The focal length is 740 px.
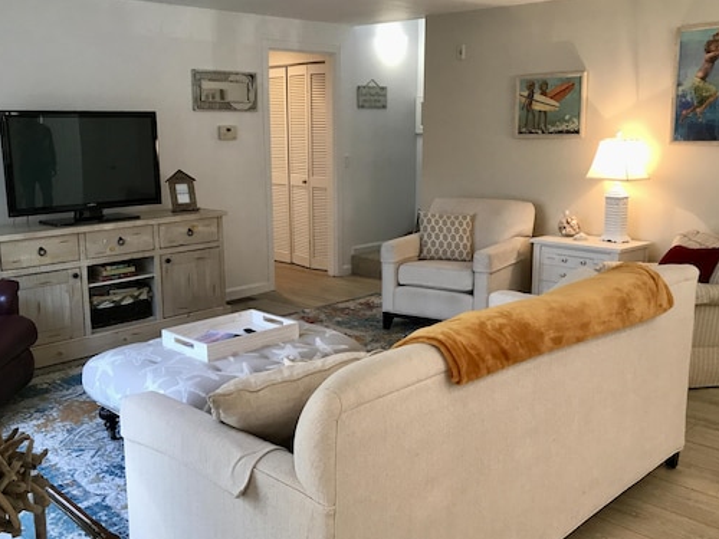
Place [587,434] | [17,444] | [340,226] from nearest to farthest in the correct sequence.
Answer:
[17,444] → [587,434] → [340,226]

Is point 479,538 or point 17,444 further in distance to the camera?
point 479,538

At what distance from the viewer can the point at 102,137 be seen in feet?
15.8

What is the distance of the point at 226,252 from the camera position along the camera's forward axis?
6059 mm

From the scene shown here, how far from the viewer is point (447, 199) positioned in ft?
18.6

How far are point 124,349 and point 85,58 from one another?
252 centimetres

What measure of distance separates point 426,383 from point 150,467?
859 millimetres

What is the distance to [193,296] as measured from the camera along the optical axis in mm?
5230

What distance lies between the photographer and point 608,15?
4977mm

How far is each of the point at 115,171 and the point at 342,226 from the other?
2535 millimetres

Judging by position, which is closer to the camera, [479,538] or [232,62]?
[479,538]

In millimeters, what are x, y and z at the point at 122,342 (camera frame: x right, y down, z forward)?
(-1535, 476, 4802)

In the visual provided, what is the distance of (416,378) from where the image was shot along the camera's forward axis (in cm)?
174

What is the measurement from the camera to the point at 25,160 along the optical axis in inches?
176

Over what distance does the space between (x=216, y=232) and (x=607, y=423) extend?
3476 mm

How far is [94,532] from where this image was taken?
162 cm

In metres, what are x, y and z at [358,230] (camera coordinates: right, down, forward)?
(-0.01, -0.37, 7.15)

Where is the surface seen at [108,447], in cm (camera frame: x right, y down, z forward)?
(-112, 80, 331)

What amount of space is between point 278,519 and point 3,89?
3.93 meters

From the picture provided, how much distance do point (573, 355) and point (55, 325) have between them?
131 inches

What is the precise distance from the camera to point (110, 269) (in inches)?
189

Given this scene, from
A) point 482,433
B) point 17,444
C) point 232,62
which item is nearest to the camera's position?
point 17,444

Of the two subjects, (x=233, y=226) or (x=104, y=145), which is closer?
(x=104, y=145)
